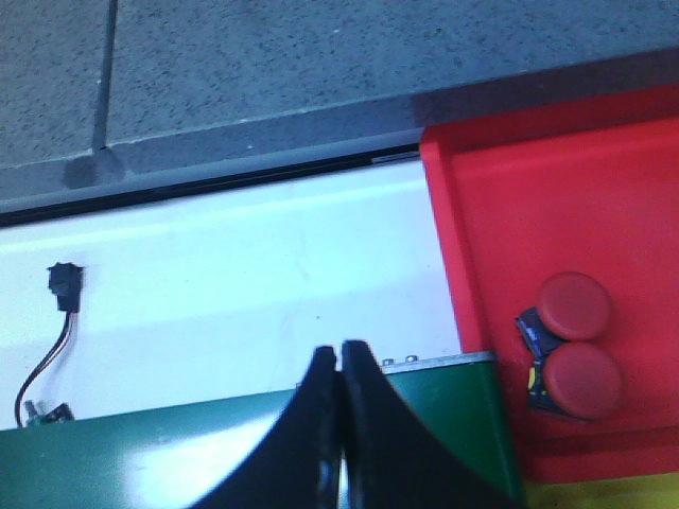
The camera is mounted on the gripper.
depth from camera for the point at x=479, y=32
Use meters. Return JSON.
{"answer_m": 0.335}
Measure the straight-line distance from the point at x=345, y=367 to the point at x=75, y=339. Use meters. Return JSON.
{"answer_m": 0.365}
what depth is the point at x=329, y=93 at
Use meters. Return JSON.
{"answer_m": 0.336}
